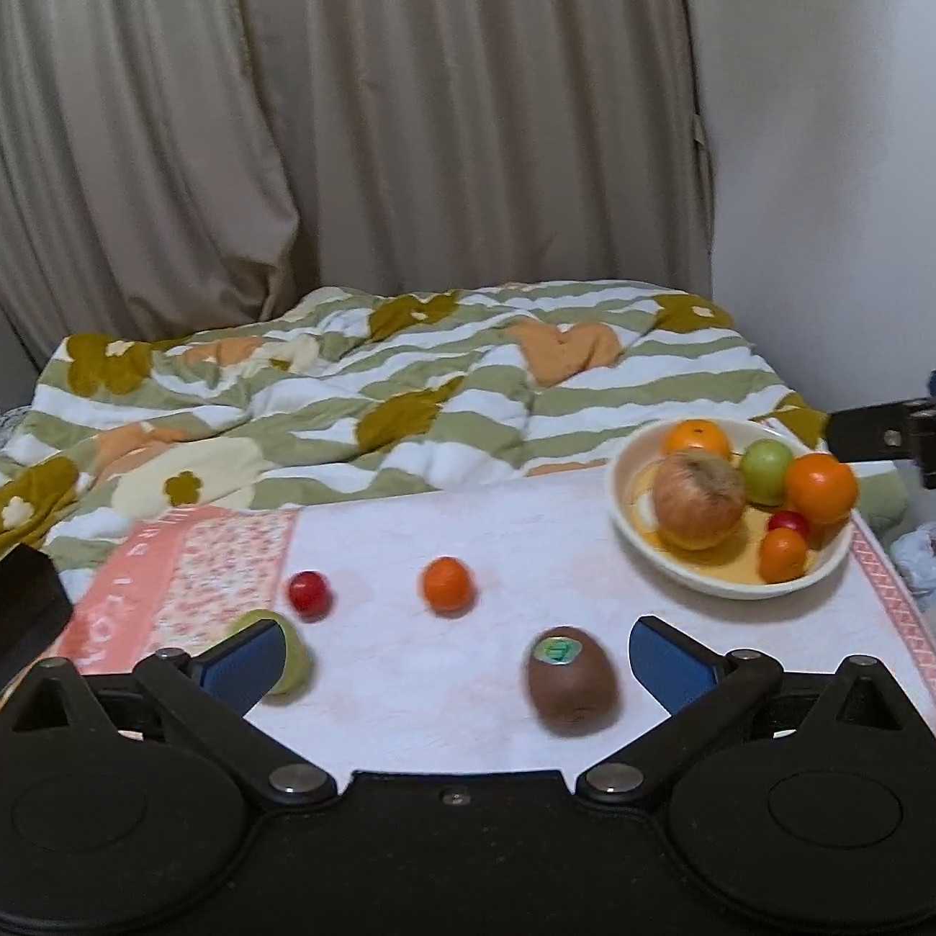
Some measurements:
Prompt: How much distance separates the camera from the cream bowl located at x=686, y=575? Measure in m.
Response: 0.313 m

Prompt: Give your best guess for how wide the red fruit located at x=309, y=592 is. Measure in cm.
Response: 3.1 cm

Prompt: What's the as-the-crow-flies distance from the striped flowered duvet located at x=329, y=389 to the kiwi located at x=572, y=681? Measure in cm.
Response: 80.4 cm

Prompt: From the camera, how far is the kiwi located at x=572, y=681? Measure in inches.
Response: 10.6 in

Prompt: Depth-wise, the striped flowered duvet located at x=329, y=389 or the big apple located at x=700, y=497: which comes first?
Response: the big apple

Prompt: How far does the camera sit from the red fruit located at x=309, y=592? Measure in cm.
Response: 36.2 cm

